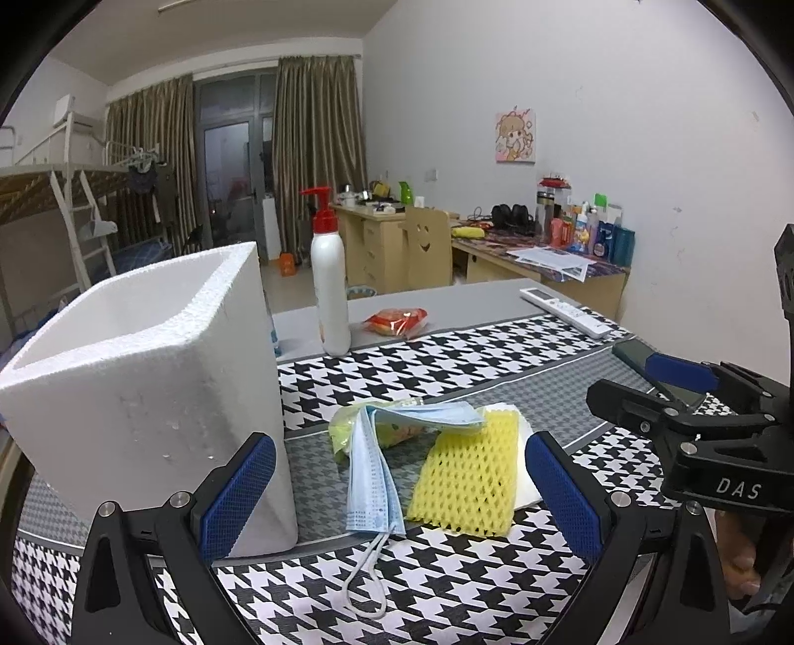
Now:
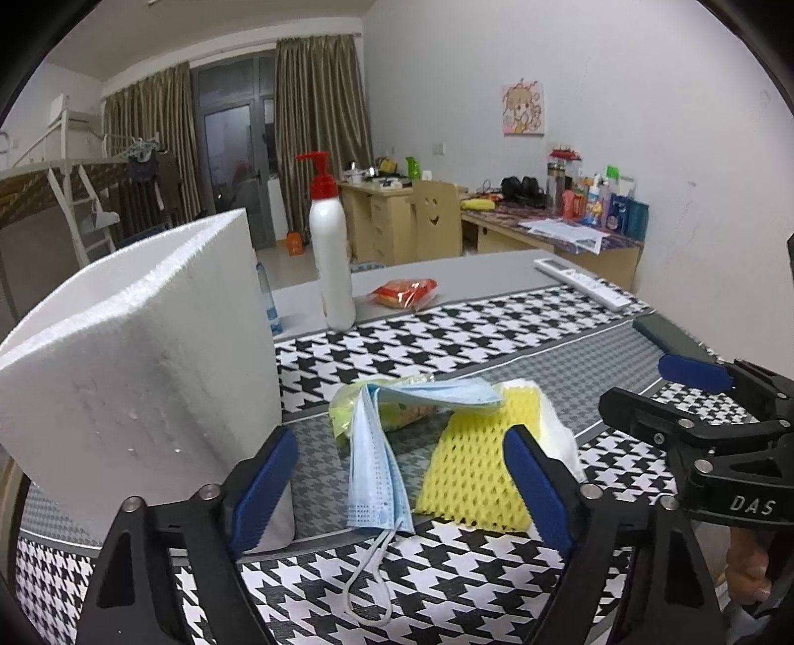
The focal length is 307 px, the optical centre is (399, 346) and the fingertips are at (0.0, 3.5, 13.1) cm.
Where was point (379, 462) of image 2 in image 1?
[375, 474]
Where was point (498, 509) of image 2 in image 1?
[480, 516]
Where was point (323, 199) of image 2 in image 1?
[324, 232]
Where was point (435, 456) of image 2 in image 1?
[424, 471]
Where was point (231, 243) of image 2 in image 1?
[248, 277]
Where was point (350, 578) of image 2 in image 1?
[348, 576]
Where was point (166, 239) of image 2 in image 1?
[182, 265]
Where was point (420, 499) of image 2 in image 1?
[410, 508]
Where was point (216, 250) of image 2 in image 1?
[239, 285]
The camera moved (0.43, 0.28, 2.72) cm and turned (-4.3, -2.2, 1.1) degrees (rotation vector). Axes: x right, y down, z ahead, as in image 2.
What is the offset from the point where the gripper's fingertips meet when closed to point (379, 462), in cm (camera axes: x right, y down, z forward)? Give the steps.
In image 1: (375, 474)
Lens distortion: too large to triangulate
Estimated depth: about 16.0 cm
Right of the camera: about -1.1 cm
Down from the camera: about 6.4 cm
From the fingertips = (right, down, depth) - fingertips = (-1.1, 6.4, 16.0) - (0.0, 3.5, 13.1) = (-1.1, 2.9, 2.9) cm
Between the fingers? no
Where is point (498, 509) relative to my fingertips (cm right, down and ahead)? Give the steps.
In image 1: (480, 516)
Lens distortion: too large to triangulate
Estimated depth: about 15.1 cm
Right of the camera: about 5.7 cm
Down from the camera: about 9.3 cm
From the fingertips = (right, down, depth) - fingertips = (5.7, 9.3, 15.1) - (0.0, 3.5, 13.1) = (5.7, 5.8, 2.0) cm
Between the fingers? no
